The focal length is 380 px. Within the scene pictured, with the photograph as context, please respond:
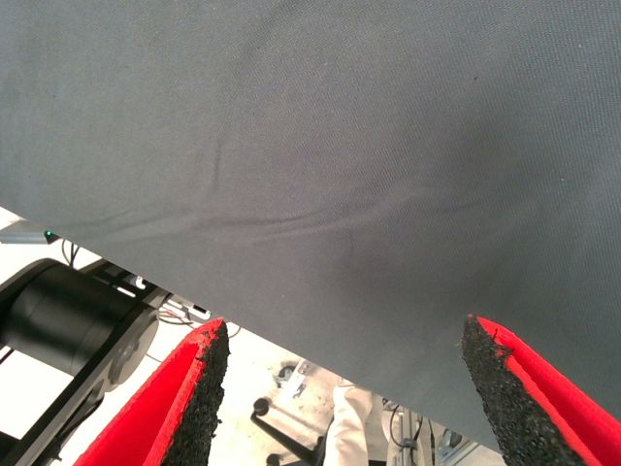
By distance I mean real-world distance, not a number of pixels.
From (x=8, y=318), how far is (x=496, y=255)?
1.811 ft

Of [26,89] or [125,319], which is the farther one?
[125,319]

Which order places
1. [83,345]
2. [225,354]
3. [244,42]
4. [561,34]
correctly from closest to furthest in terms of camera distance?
1. [225,354]
2. [561,34]
3. [244,42]
4. [83,345]

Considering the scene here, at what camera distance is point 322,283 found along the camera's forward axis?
8.14 inches

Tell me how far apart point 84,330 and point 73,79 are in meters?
0.39

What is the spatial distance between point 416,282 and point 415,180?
0.180 feet

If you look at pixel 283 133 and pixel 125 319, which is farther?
pixel 125 319

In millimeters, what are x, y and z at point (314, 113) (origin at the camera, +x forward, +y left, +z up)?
(166, -1, 56)

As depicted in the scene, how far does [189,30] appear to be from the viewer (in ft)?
0.52

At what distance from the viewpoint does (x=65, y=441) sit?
16.33 inches

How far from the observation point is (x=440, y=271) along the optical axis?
0.19 meters

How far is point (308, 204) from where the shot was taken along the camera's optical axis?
187mm

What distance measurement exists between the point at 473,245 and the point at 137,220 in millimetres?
180

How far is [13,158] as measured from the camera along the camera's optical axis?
0.682 ft

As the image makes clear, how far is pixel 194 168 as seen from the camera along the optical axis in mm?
190

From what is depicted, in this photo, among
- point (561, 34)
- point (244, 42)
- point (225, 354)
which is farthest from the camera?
point (244, 42)

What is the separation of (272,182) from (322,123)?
1.50 inches

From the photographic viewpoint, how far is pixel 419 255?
18.7 cm

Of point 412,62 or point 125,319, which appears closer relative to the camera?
point 412,62

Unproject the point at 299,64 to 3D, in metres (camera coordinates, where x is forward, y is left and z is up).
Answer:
(0.158, 0.006, 0.074)

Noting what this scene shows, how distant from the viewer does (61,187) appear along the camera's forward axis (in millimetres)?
211

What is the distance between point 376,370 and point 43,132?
0.755ft

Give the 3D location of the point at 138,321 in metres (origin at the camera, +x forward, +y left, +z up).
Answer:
(0.495, 0.233, -0.109)
